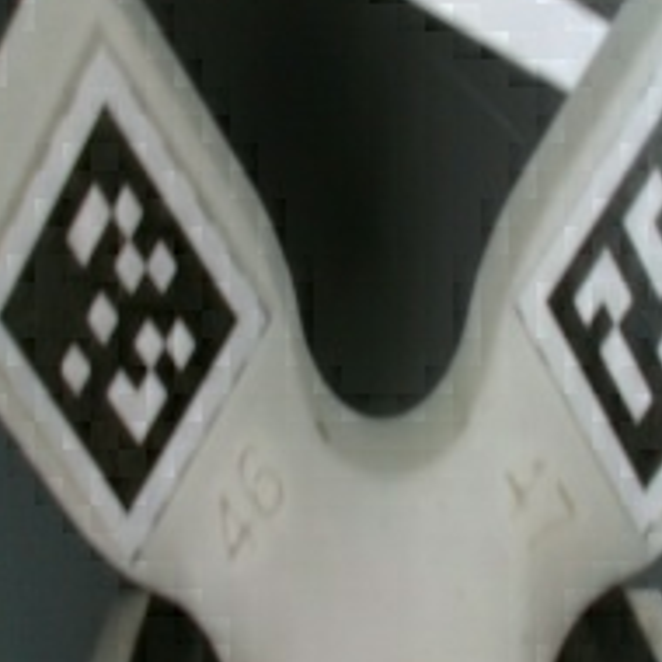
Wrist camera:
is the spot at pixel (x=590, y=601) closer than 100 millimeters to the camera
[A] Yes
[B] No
A
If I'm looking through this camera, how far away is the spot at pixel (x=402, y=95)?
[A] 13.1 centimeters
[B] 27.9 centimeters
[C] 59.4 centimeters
A
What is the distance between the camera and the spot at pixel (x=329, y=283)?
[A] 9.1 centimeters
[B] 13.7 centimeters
B
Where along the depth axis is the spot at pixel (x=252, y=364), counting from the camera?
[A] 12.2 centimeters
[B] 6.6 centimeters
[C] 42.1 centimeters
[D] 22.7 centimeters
B
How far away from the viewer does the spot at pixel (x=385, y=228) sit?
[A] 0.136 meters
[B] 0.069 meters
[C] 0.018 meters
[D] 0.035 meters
A
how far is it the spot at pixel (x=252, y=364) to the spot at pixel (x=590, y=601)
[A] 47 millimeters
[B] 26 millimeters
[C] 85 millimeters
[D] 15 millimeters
A
